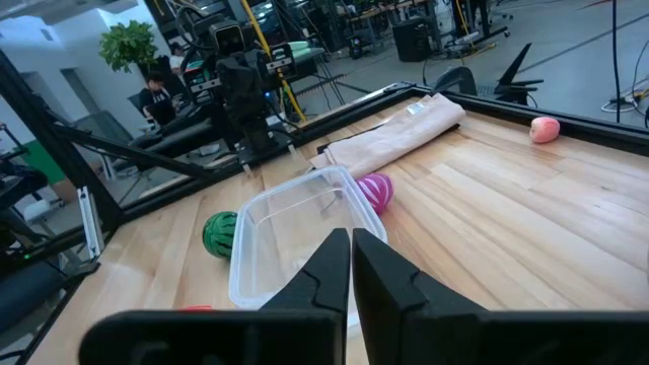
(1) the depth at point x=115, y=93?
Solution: 149.5 in
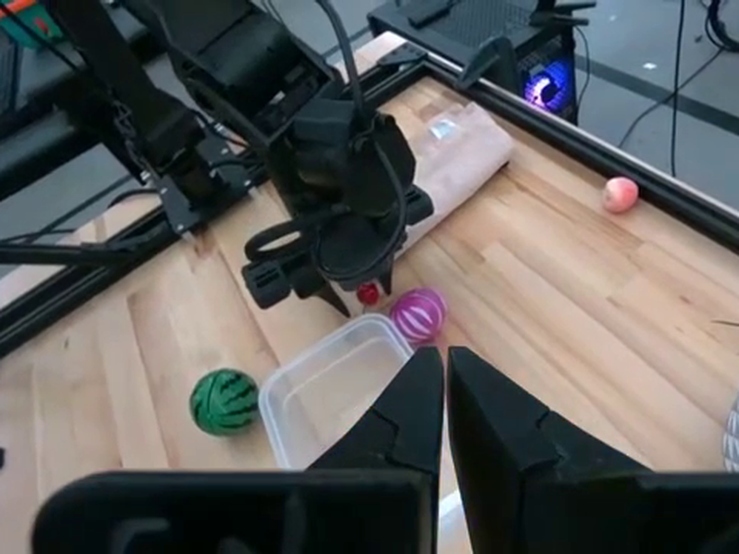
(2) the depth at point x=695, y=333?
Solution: 15.1 in
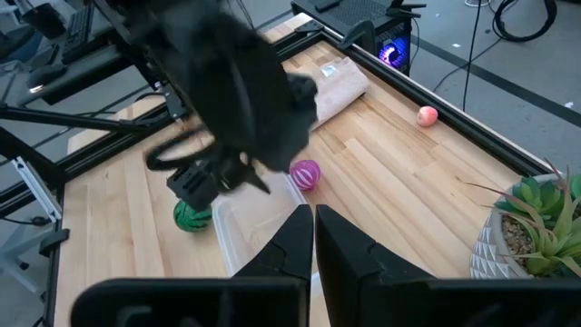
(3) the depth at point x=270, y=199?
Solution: 17.6 in
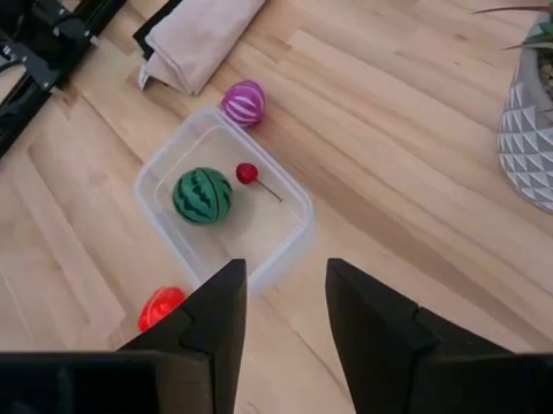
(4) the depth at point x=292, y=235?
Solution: 14.9 in
